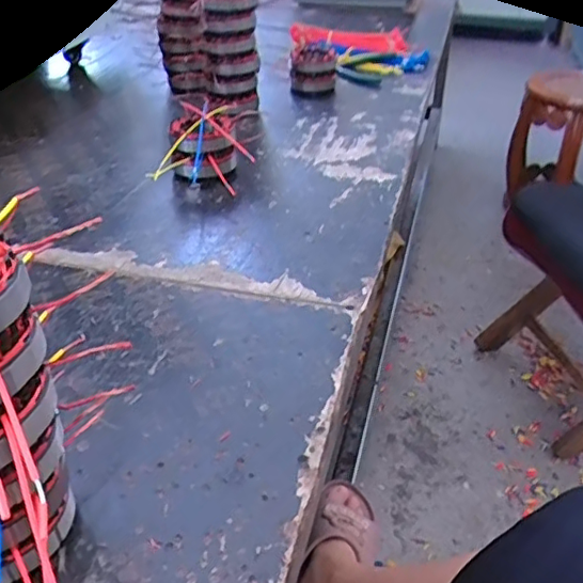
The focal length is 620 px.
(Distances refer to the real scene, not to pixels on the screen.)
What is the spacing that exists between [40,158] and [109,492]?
0.621 m

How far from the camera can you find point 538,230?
1.106 meters

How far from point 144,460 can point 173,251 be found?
0.282 meters

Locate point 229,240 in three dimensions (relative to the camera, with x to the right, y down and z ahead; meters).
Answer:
(-0.069, -0.056, 0.691)

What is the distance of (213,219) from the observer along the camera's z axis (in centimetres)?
74.8

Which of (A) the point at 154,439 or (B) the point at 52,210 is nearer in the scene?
(A) the point at 154,439

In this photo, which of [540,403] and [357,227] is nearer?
[357,227]

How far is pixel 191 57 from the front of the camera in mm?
1112

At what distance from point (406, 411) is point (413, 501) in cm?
20.2

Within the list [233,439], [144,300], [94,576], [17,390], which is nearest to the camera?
[17,390]

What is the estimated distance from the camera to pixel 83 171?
2.850 ft

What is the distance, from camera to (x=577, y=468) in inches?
42.55

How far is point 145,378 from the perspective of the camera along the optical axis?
508 millimetres

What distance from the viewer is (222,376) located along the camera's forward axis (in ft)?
1.672

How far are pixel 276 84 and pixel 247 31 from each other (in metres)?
0.205

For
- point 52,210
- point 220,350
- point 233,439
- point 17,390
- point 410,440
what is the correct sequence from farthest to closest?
point 410,440
point 52,210
point 220,350
point 233,439
point 17,390

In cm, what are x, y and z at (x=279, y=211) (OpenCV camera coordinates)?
(-1.5, -9.5, 75.0)

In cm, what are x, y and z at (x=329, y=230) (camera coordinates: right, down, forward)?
(4.3, -6.9, 70.1)

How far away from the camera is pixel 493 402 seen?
120.1cm

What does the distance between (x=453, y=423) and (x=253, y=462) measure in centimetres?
81.6

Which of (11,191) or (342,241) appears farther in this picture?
(11,191)

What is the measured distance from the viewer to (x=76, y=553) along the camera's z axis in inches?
15.06

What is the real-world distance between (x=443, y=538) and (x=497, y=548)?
472mm
